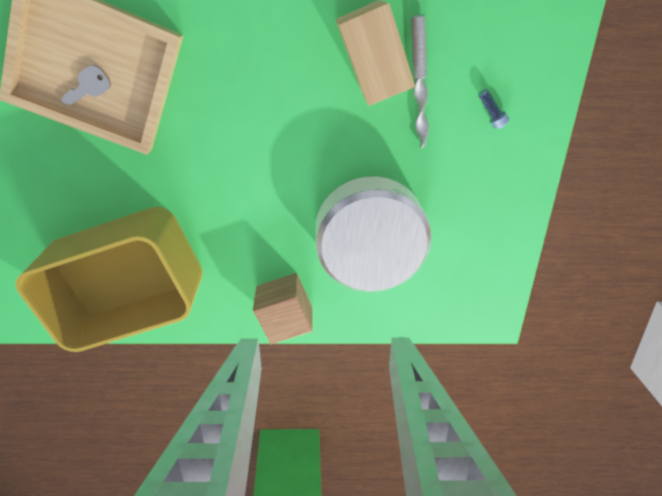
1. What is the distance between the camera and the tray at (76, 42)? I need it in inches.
12.7 in
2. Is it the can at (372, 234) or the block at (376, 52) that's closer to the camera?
the block
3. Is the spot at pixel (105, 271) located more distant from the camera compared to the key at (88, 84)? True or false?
true
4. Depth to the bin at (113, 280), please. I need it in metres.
0.410 m
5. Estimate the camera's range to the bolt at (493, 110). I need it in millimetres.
350 mm
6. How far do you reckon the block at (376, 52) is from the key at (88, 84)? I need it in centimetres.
19.1 cm
